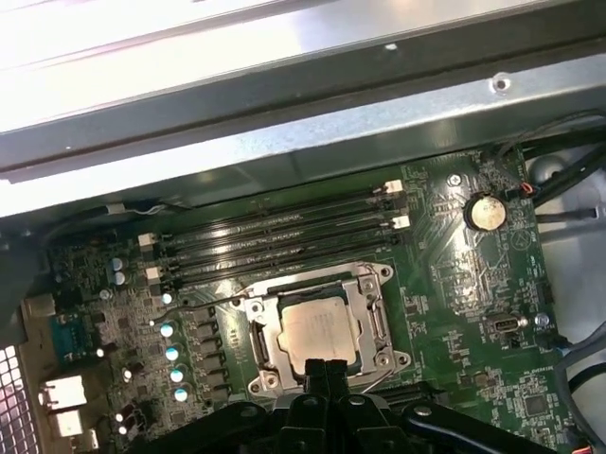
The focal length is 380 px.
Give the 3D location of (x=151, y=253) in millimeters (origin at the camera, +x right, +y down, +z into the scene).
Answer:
(-87, 13, 219)

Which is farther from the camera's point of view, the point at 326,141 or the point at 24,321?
the point at 24,321

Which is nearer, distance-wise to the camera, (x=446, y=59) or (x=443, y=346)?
(x=446, y=59)

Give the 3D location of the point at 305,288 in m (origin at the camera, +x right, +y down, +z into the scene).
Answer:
(0.003, 0.034, 0.229)

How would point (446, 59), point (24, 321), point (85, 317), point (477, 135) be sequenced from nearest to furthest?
point (446, 59)
point (477, 135)
point (24, 321)
point (85, 317)

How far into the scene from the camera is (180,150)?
84 mm

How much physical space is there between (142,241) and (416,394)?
7.38 inches

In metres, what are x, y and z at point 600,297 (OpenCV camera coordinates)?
(0.193, 0.043, 0.239)

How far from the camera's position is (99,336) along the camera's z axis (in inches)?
9.45

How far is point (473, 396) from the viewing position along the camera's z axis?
231 millimetres

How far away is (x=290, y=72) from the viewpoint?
0.268ft

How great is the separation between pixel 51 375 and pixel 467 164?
0.912 ft

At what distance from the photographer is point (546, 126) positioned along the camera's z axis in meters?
0.188

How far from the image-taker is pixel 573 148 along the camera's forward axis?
0.239 meters

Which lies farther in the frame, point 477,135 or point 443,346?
point 443,346

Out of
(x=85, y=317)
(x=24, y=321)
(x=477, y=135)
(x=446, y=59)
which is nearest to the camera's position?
(x=446, y=59)

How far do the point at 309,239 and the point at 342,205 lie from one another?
0.029 m

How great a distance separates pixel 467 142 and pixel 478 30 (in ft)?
0.437

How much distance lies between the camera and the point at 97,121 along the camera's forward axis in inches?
3.29

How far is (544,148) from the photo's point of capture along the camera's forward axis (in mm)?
238

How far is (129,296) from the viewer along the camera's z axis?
0.783ft

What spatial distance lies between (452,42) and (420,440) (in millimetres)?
100
